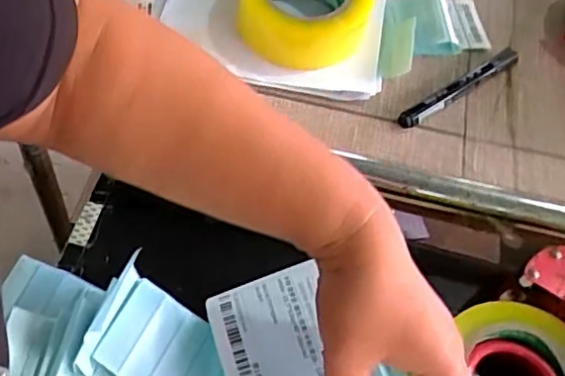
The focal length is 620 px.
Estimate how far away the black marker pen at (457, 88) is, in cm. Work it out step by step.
Opposite edges: (398, 125), (517, 52)
True span across the line of sight ≈ 12.7 cm
Span in the image = √((517 - 398)² + (125 - 52)²) = 140 px
Depth = focal length · true span / span in the image = 620 · 12.7 / 140 = 56.2 cm
